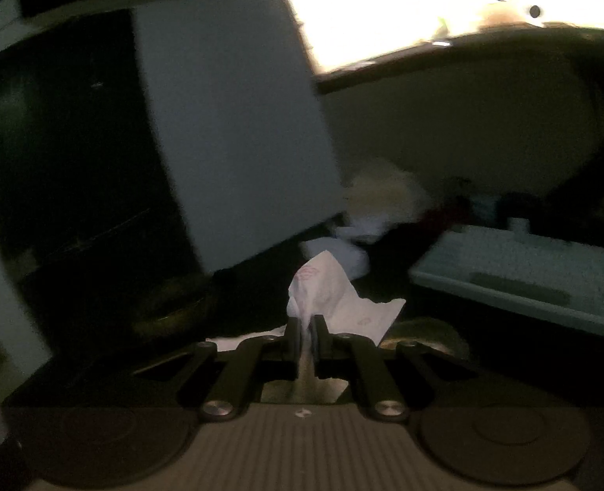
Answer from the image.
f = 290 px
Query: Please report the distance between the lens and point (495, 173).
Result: 0.449 meters
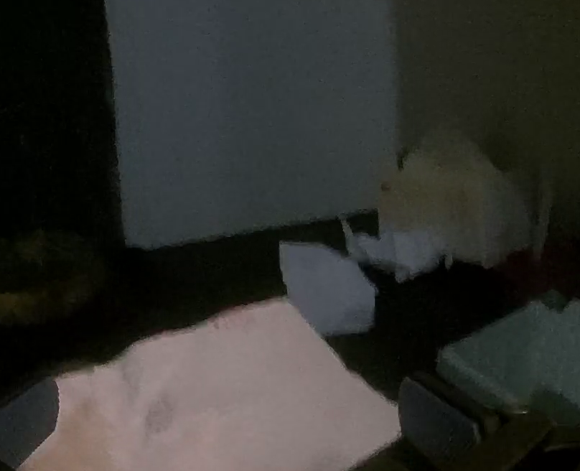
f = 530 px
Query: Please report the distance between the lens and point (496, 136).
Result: 0.642 meters
